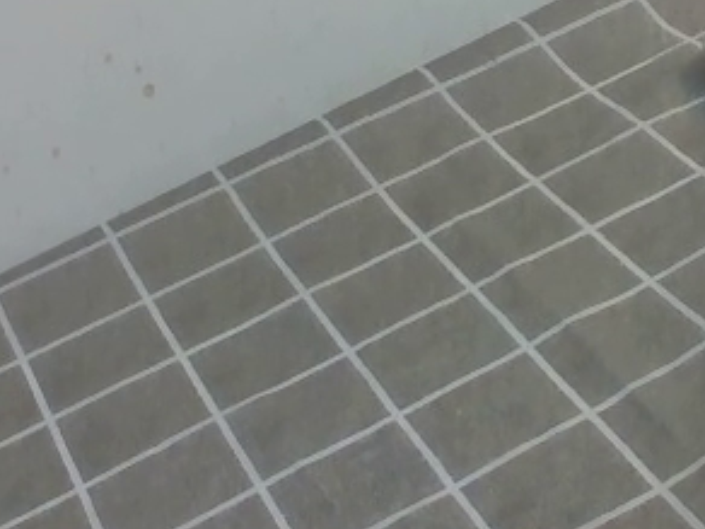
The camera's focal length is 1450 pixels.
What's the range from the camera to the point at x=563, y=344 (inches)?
18.3in
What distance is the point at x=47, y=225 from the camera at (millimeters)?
579mm
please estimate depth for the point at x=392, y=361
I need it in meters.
0.479m
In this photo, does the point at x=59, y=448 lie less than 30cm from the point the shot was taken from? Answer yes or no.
no
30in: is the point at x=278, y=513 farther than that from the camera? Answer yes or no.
no
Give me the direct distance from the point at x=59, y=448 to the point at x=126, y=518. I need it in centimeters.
4.7cm
